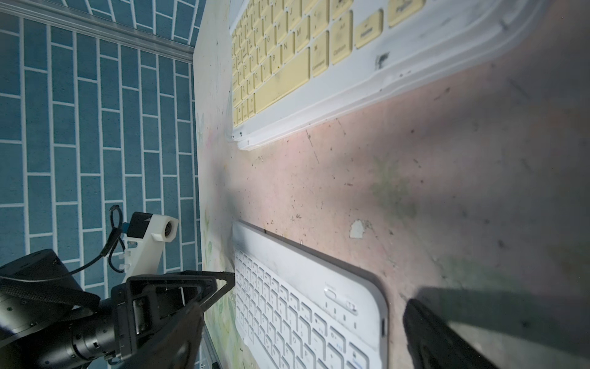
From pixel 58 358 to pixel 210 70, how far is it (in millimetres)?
438

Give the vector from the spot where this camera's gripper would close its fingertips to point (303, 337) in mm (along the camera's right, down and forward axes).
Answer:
(4, 61, 74)

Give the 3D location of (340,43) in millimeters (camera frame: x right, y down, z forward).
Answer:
(22, -69, 104)

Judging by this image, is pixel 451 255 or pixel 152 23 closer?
pixel 451 255

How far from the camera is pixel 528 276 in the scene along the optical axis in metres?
0.065

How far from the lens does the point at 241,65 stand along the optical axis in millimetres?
223

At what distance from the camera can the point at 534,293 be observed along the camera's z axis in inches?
2.52

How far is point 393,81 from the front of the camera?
0.290 feet

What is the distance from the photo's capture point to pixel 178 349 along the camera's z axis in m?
0.077

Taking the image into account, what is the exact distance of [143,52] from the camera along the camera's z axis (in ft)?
1.853

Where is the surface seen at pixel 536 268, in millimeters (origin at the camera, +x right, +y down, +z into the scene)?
(74, 22, 64)

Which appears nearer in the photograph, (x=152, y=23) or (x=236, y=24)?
(x=236, y=24)

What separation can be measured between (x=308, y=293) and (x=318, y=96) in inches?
5.18

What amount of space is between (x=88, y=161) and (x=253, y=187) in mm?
513

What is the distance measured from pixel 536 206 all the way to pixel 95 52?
2.603ft

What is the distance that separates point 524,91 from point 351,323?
0.127m

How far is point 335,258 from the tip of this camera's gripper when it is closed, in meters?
0.050

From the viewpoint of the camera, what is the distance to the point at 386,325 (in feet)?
0.350

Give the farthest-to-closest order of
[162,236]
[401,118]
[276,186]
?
[162,236]
[276,186]
[401,118]

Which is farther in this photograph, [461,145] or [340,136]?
[340,136]

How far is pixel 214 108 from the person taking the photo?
40.2 centimetres

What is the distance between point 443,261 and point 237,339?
1.138ft

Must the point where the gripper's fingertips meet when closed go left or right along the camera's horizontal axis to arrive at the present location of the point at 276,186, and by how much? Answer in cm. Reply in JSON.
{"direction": "left", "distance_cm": 2.1}

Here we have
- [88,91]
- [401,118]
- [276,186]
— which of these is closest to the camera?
[401,118]

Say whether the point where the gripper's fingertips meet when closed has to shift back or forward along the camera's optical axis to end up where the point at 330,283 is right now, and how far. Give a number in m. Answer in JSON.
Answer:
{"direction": "forward", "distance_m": 0.044}

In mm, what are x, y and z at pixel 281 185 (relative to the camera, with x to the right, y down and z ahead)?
(-15, -5, 193)

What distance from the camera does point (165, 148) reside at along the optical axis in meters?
0.582
